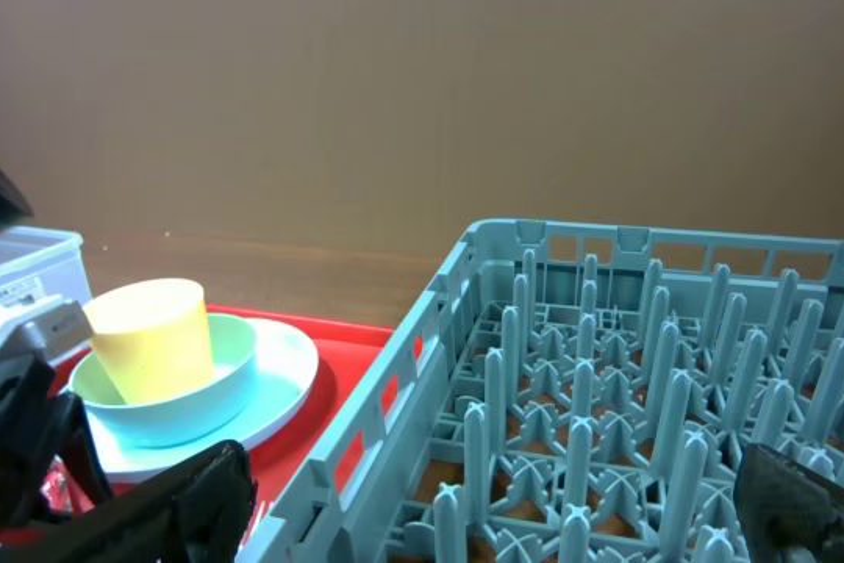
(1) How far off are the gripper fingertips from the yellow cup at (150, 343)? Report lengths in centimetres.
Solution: 32.0
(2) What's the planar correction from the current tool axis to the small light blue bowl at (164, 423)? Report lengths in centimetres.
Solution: 20.9 to the left; 14.4 down
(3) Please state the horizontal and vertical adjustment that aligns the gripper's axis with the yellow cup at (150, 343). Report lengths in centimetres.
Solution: 22.3 to the left; 10.1 down
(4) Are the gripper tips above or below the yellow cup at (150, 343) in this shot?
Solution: below
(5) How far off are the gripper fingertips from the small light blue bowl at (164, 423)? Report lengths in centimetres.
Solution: 31.1
